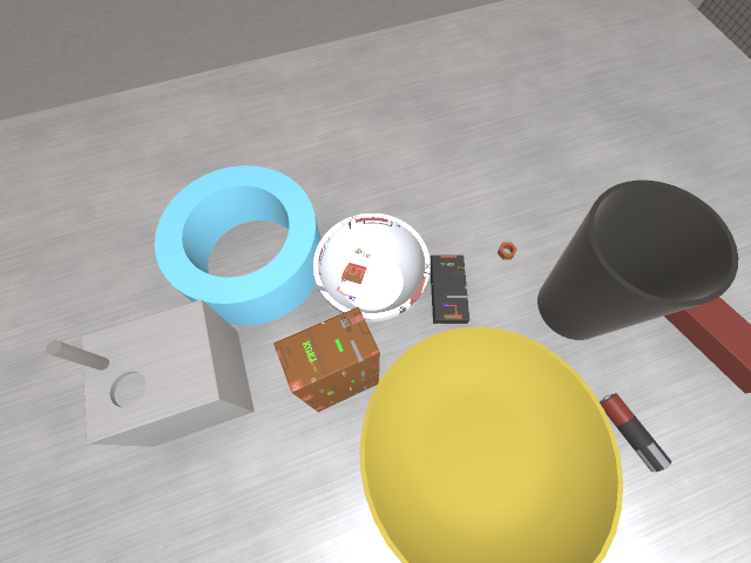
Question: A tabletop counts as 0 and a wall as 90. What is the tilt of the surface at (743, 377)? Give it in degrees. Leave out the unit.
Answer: 90

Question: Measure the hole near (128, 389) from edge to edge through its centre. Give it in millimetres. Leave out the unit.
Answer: 20

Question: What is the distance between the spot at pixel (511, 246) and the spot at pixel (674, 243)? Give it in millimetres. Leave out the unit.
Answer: 109

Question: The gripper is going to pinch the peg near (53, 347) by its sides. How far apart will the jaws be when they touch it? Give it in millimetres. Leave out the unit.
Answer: 7

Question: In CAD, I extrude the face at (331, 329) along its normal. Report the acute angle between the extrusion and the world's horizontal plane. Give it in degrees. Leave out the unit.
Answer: 90

